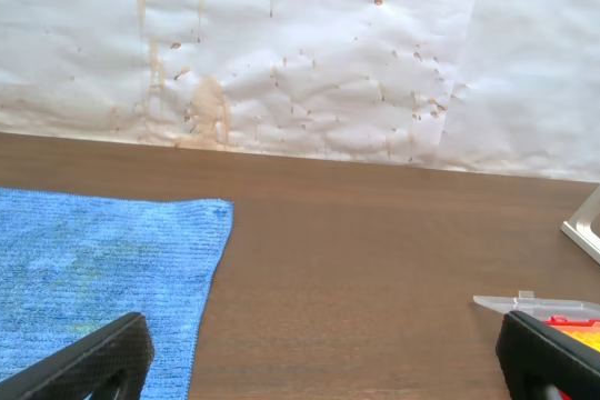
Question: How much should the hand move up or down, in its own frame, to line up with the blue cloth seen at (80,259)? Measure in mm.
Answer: Down by 128 millimeters

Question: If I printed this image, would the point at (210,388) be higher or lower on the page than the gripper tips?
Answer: Lower

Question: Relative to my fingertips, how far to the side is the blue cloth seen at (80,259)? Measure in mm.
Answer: Left by 238 millimeters

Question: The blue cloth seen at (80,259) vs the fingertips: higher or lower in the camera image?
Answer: Higher

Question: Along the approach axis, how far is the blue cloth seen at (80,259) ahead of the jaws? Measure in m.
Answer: ~0.195 meters

